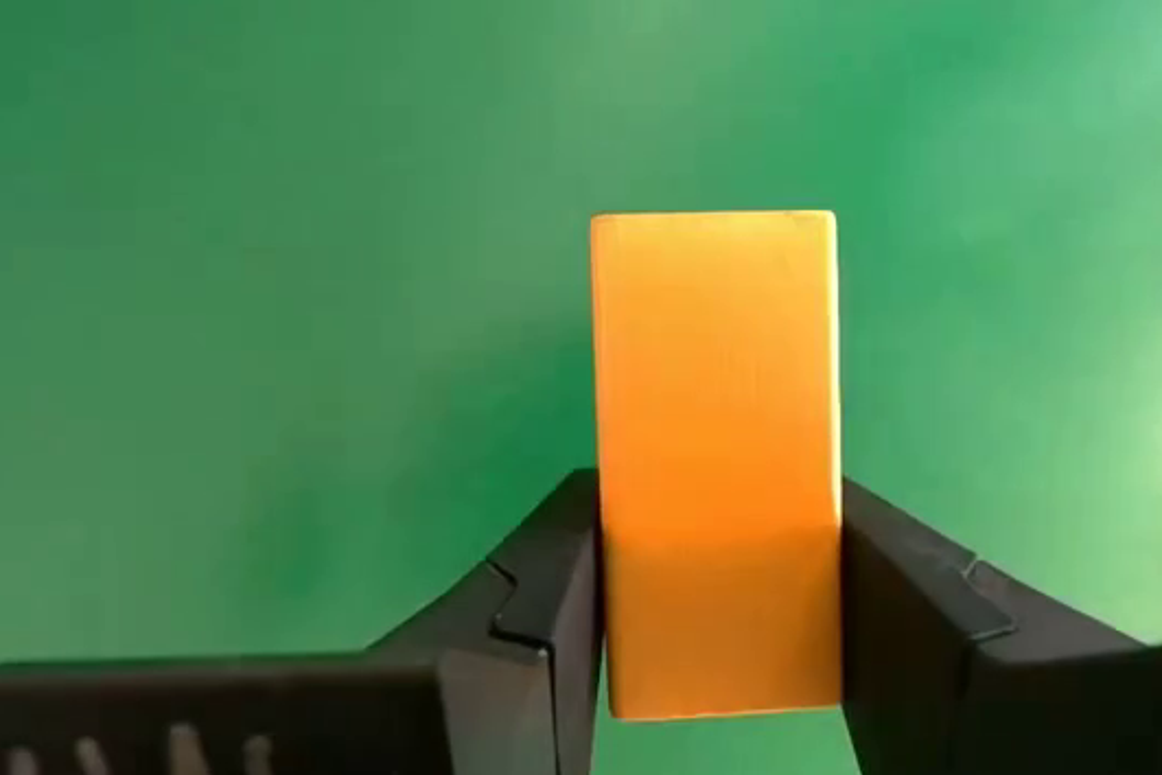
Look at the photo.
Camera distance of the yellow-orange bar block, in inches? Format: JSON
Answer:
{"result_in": 3}
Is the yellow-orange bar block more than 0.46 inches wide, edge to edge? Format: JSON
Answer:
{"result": true}
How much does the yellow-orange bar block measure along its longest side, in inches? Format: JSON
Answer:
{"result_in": 2}
